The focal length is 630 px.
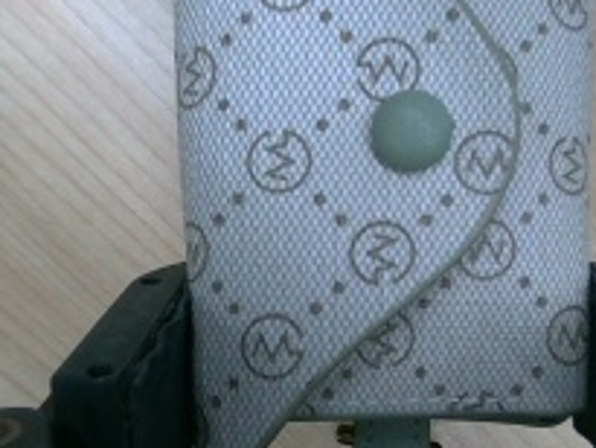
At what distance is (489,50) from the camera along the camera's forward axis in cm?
7.7

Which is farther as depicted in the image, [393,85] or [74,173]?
[74,173]

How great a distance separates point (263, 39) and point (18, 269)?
11.0 centimetres

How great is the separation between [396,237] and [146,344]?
0.107ft

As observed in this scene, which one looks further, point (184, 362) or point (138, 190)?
point (138, 190)

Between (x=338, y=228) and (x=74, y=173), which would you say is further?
(x=74, y=173)

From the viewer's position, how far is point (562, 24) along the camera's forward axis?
0.079 meters

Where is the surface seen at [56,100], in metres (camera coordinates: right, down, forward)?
(-0.060, -0.031, 0.164)

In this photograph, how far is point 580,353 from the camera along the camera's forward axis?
0.271 ft

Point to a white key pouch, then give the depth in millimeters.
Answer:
[376, 135], 77 millimeters

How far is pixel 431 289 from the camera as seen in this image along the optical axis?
80mm

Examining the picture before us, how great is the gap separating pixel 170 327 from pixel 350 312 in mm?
22

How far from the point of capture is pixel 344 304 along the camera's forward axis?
79mm

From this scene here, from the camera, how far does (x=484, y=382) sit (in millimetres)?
80

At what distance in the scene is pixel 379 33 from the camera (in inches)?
3.03

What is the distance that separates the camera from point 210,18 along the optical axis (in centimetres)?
7.9

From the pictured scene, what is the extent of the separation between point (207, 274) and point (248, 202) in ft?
0.036

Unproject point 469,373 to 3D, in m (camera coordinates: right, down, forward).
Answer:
(0.022, 0.020, 0.080)
